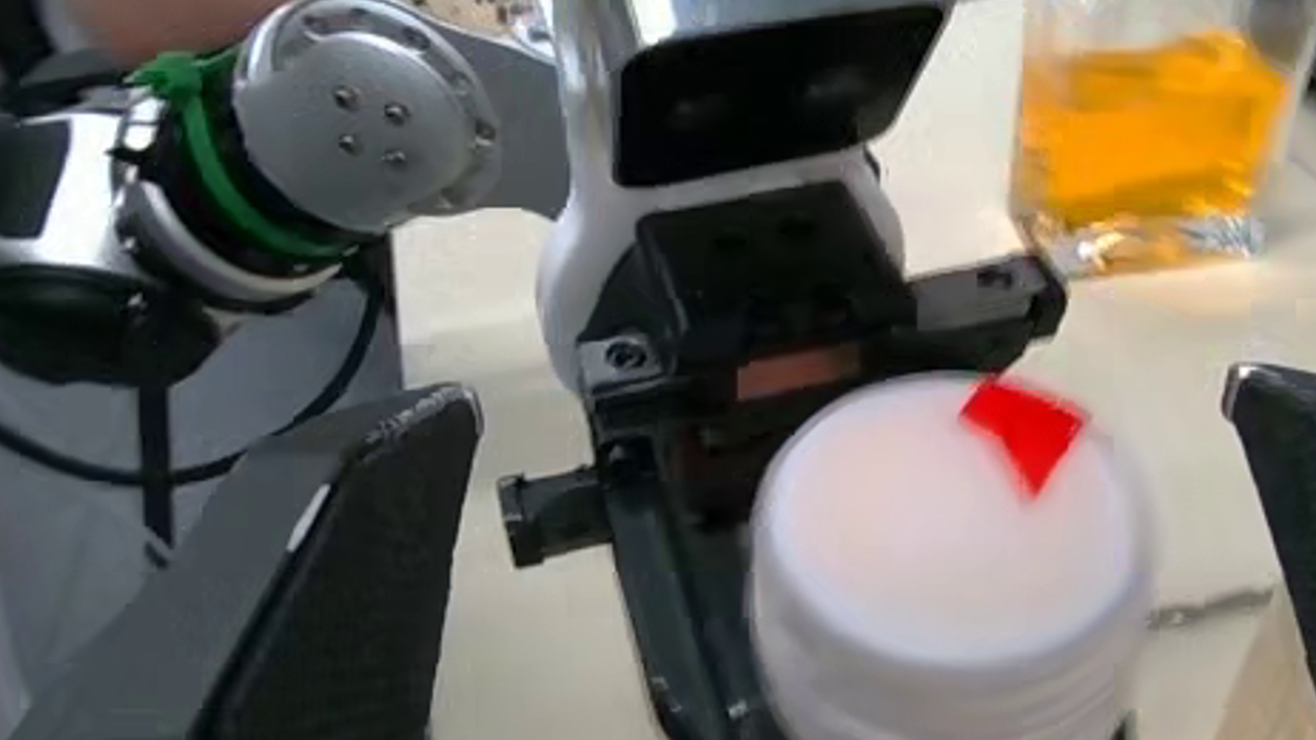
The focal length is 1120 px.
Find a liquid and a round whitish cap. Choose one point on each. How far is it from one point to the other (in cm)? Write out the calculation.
Liquid: at (1143, 146), depth ≈ 40.5 cm
Round whitish cap: at (949, 570), depth ≈ 9.4 cm
Gap in the image plane ≈ 15.4 cm
Depth gap = 40.5 − 9.4 = 31.1 cm
Total distance = √(gap in the image plane² + depth gap²) = √(15.4² + 31.1²) = 34.7 cm
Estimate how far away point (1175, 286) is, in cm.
43.4
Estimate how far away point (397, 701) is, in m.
0.081
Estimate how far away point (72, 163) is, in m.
0.291
